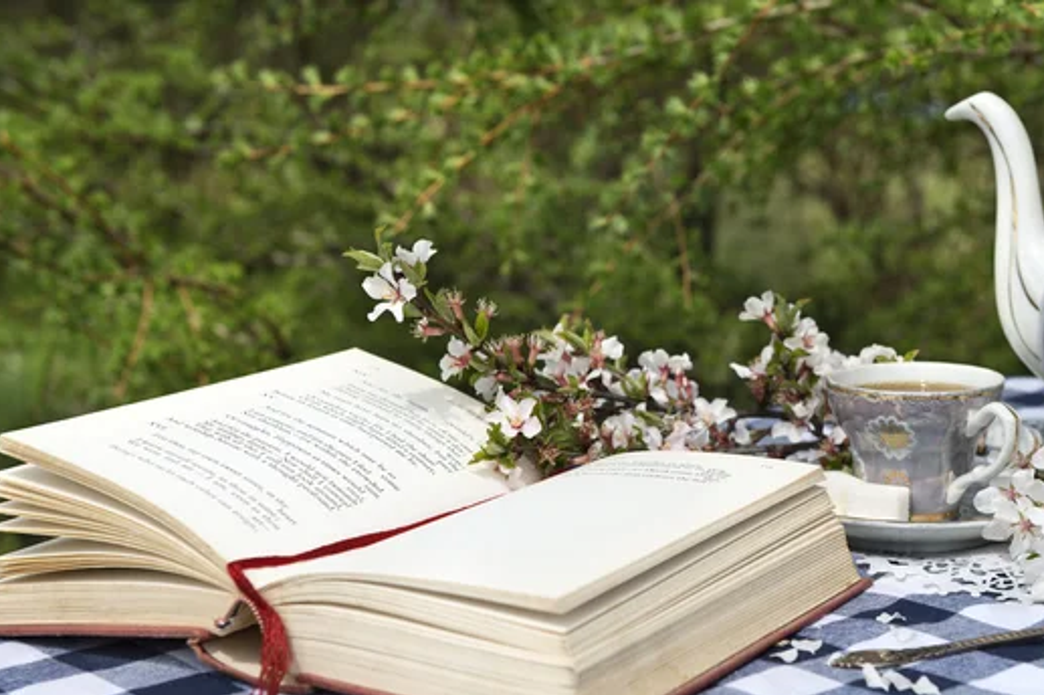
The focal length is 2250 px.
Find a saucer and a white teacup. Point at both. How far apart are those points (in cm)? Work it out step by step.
Saucer: pixel (915, 534), depth: about 92.5 cm
White teacup: pixel (923, 427), depth: about 92.2 cm
Offset across the image: about 4.4 cm
Depth offset = 92.5 - 92.2 = 0.3 cm
Distance = sqrt(offset across the image^2 + depth offset^2) = sqrt(4.4^2 + 0.3^2) = 4.4 cm
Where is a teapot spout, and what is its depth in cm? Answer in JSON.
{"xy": [1016, 227], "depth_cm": 98.4}
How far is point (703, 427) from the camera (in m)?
0.965
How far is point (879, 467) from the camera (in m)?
0.939
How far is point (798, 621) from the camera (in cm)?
85.3
